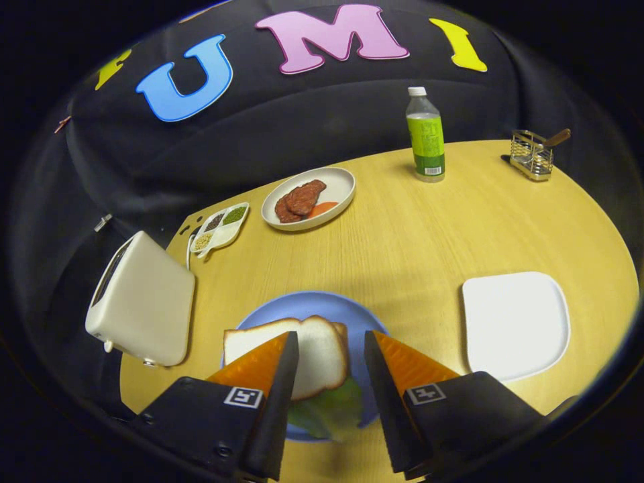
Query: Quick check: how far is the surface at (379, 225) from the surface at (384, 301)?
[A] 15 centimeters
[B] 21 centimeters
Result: [A]
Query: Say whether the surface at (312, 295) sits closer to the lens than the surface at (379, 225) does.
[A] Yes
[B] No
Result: [A]
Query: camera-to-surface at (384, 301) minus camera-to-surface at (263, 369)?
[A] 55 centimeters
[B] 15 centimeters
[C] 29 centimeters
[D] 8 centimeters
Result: [B]
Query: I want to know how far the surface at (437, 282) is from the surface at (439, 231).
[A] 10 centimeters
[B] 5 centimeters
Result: [A]
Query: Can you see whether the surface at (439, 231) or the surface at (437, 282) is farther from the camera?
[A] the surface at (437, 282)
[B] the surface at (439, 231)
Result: [B]
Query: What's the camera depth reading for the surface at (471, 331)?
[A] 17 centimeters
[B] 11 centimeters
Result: [A]
